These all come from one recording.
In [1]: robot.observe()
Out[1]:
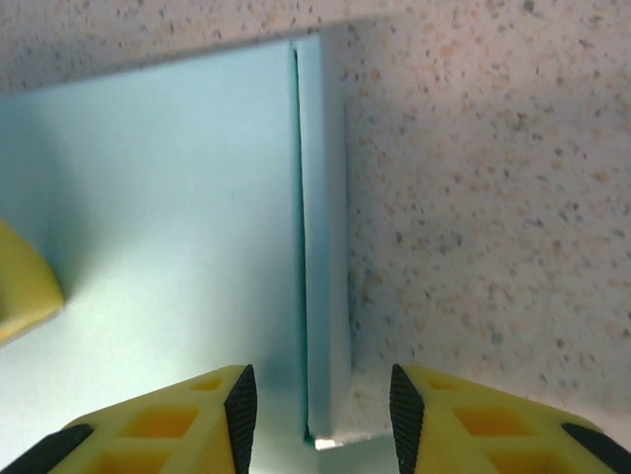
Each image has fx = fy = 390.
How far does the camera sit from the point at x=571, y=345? 11.6 cm
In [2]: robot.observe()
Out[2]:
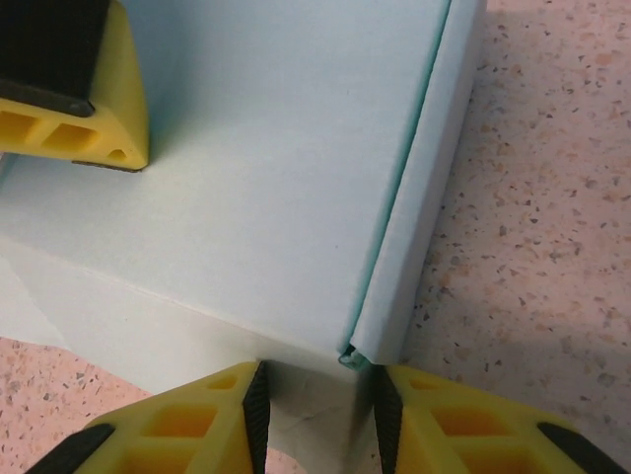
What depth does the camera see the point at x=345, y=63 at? 9.7 cm
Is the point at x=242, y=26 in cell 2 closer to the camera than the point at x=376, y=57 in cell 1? yes
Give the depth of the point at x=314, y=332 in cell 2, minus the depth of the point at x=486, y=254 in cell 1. -4.3 cm
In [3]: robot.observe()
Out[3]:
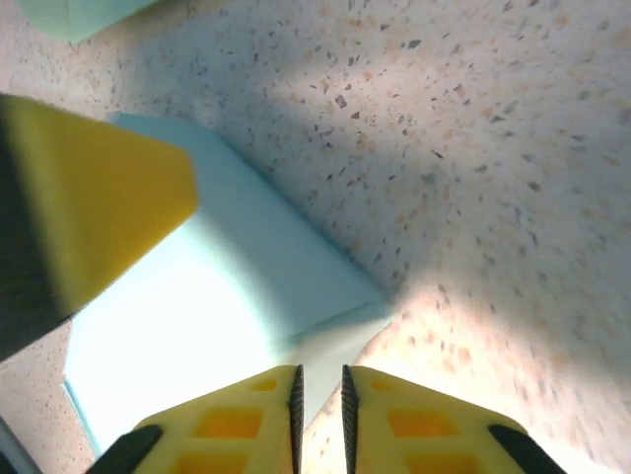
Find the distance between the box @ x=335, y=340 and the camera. 11.4 cm
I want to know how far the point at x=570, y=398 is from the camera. 9.8 cm
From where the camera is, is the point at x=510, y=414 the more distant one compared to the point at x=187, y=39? no
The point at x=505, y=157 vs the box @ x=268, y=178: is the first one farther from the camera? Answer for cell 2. yes
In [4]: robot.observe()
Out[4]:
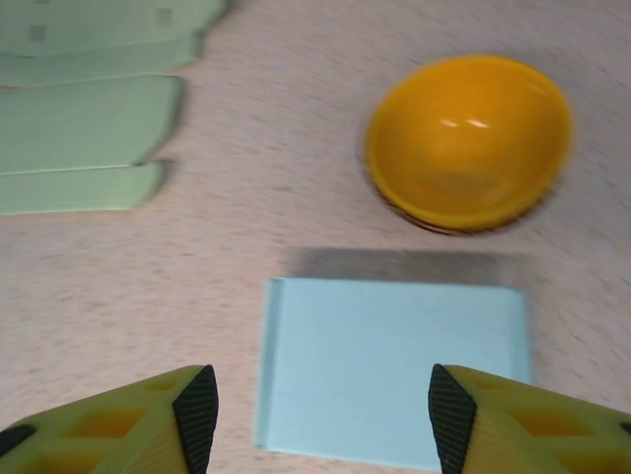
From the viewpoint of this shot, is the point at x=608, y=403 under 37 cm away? yes
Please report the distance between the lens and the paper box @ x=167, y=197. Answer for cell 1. 10.8 cm
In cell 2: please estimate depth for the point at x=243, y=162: 9.9 cm
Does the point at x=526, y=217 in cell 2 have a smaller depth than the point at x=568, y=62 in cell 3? no
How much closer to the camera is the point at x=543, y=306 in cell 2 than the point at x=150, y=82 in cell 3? 8.9 cm
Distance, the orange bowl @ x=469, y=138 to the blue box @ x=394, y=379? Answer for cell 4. 16.0 cm
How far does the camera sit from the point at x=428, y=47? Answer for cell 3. 10.9 cm
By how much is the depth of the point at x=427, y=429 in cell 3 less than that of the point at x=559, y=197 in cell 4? 20.6 cm
